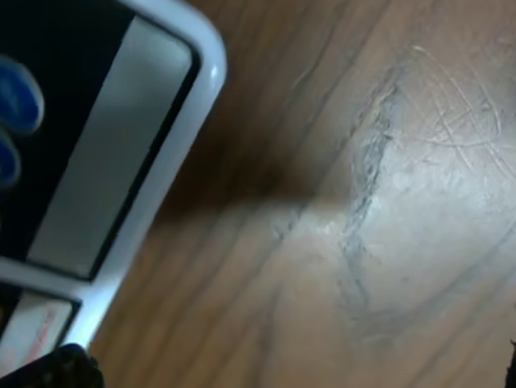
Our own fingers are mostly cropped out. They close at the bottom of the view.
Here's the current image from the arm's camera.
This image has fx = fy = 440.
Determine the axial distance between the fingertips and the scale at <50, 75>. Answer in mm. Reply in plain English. Counting only the direction the gripper points, the scale at <50, 75> is ahead of the jaw tips by 24 mm.
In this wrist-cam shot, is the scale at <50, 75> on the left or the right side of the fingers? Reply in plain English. In the photo, the scale at <50, 75> is found to the left of the gripper.
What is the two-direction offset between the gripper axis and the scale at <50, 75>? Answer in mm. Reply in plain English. The sideways and vertical offset from the gripper's axis to the scale at <50, 75> is 53 mm to the left and 59 mm up.
